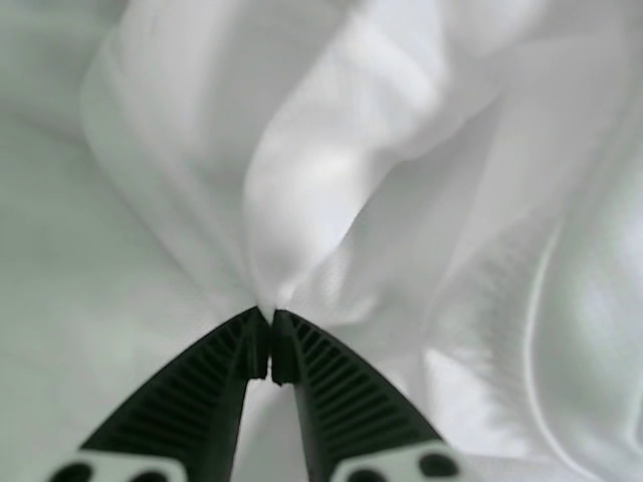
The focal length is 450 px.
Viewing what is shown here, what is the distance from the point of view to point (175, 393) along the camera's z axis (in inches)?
3.78

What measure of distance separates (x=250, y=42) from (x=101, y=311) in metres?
0.10

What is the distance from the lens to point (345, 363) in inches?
4.24

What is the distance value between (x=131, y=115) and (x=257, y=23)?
0.05 meters

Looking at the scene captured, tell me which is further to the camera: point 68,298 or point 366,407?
point 68,298

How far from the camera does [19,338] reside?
15.3 centimetres

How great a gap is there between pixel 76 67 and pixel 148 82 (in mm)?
22

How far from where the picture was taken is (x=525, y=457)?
149 millimetres

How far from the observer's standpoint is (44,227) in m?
0.14

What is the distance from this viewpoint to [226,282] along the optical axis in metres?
0.14

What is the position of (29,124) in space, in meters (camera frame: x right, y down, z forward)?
(-0.092, -0.036, 0.140)

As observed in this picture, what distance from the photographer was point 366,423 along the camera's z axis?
90 mm

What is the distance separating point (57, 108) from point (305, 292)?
0.09m

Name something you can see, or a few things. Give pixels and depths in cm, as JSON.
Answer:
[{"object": "white shirt", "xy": [300, 201], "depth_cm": 13.9}]

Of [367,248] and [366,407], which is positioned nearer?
[366,407]

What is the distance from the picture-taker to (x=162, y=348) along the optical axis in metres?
0.15

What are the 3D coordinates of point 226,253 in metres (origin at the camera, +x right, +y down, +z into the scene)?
(-0.032, 0.004, 0.144)
